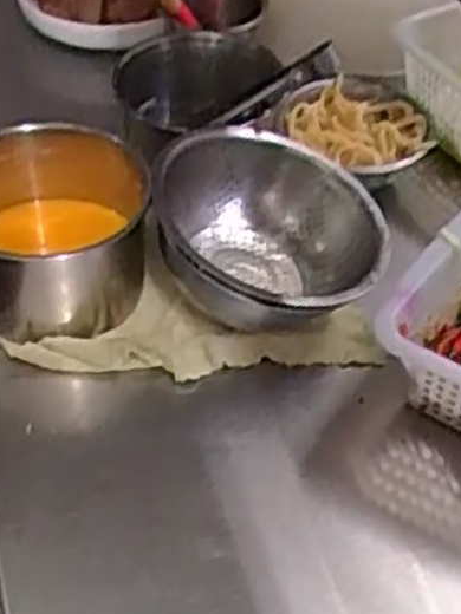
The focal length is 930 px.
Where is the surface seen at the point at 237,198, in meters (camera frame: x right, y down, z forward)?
(0.005, -0.093, 0.857)

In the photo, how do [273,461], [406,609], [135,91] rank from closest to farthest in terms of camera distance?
[406,609] → [273,461] → [135,91]

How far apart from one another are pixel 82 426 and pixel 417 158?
417 millimetres

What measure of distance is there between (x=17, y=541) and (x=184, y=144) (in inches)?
14.21

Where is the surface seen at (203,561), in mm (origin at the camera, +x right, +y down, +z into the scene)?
(-19, 185, 662)

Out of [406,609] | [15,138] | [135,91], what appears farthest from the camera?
[135,91]

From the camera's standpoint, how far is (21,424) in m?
0.751

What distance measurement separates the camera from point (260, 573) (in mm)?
655

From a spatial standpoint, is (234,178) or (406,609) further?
(234,178)

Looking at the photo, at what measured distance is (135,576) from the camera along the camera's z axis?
2.131ft

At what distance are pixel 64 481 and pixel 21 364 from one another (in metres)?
0.125

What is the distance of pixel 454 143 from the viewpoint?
947 mm

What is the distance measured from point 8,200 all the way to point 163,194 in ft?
0.491

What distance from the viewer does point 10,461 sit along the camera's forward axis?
0.727m

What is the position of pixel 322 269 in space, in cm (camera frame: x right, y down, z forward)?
(8.1, -3.1, 85.8)

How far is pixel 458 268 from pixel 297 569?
28.3cm

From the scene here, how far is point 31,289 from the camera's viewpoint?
0.756 m

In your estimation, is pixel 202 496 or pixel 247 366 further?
pixel 247 366

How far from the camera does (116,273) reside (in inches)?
30.78

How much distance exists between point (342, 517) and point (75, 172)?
0.385m

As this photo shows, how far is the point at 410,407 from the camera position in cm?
78.1

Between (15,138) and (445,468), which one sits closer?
(445,468)

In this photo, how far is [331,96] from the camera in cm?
101.3
